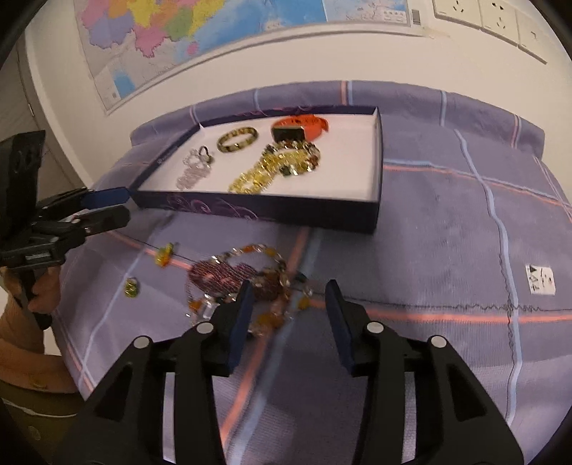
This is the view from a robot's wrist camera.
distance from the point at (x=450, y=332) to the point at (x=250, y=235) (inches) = 6.4
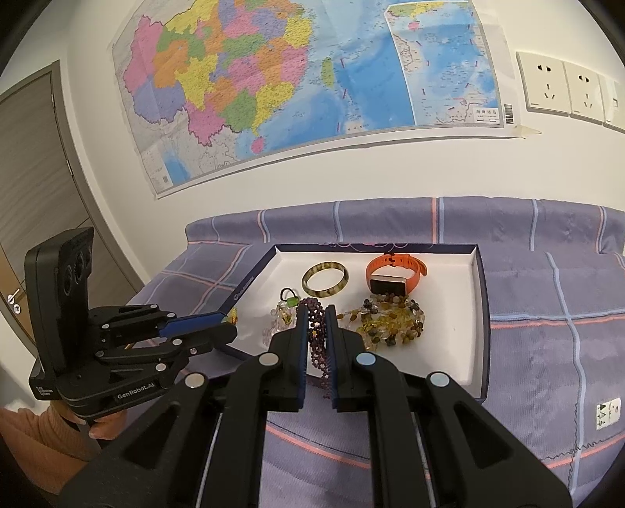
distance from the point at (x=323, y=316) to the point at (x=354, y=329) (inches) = 5.1
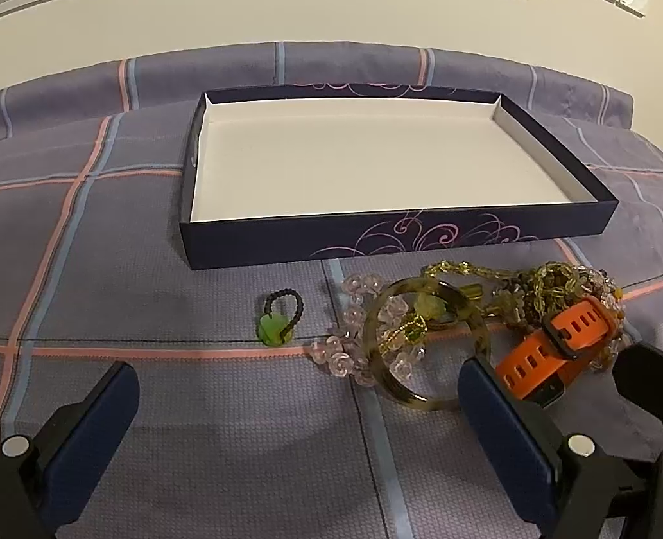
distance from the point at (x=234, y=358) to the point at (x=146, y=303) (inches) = 2.3
